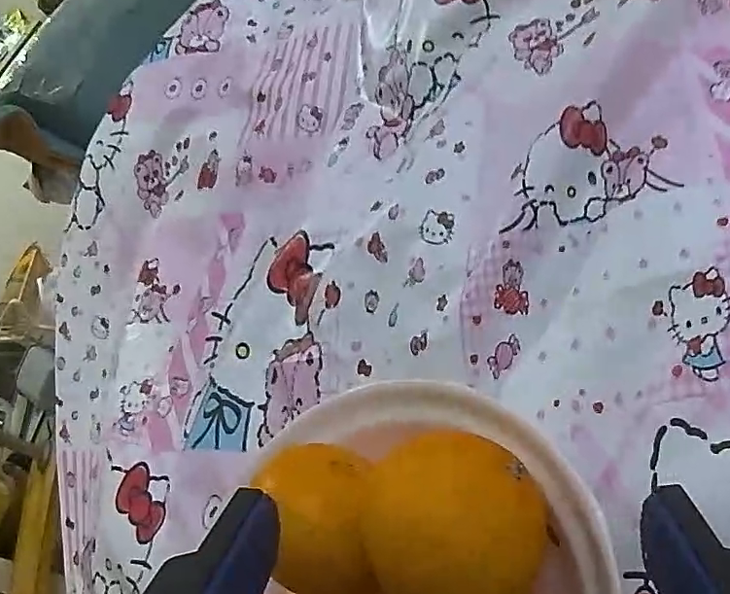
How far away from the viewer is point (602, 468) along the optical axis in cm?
17.6

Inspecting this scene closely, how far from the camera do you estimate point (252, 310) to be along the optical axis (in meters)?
0.337

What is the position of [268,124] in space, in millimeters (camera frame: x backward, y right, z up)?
(-420, -72, 124)

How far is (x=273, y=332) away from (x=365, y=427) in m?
0.100

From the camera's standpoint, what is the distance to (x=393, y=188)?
29.7cm

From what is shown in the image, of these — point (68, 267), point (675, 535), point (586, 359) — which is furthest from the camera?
point (68, 267)

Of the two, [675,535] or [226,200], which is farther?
[226,200]

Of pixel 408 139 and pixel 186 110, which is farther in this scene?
pixel 186 110

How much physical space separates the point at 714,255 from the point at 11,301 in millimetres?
2133

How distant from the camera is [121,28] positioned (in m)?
0.509

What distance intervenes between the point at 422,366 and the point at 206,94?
0.331 metres

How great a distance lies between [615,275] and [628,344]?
2.9 centimetres

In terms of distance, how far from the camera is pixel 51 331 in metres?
1.879

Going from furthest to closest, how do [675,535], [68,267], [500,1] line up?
[68,267] > [500,1] > [675,535]

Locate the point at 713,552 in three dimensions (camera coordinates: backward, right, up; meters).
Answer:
(-0.071, 0.050, -0.037)

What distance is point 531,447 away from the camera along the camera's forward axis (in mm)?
184

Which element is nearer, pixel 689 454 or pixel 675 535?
pixel 675 535

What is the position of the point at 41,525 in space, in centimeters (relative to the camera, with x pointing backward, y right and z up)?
(-126.8, -83.3, -54.0)

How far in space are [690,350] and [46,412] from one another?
2001 millimetres

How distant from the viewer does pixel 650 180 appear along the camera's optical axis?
0.213m

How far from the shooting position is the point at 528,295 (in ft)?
0.751

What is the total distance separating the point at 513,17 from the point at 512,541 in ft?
0.918

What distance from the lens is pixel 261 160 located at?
1.345ft
